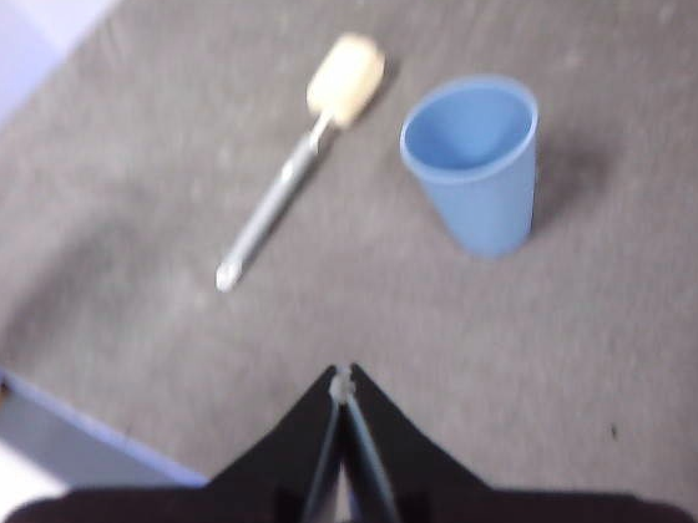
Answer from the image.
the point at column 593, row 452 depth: 12.6 inches
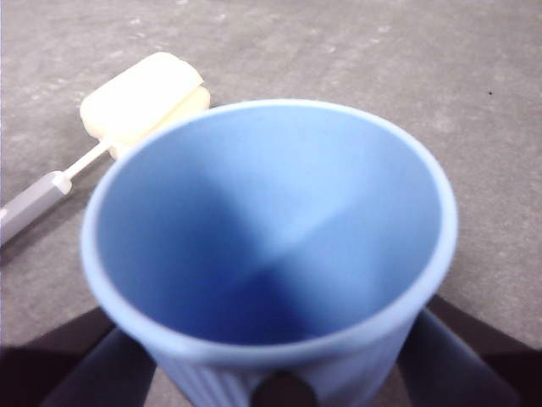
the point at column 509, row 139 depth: 10.0 inches
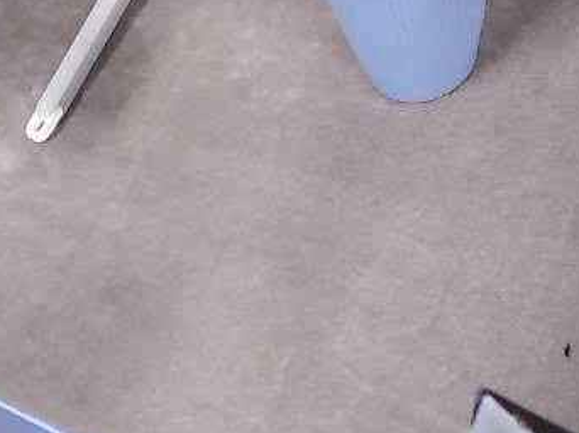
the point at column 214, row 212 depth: 16.3 inches
